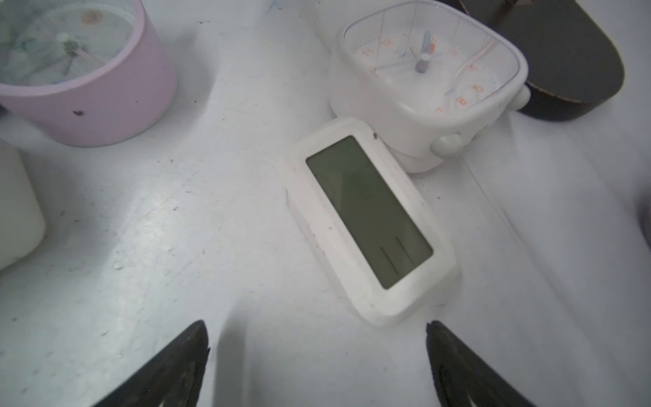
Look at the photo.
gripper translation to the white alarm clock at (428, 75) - right: 6.1 cm, then up: 9.1 cm, then forward: 8.2 cm
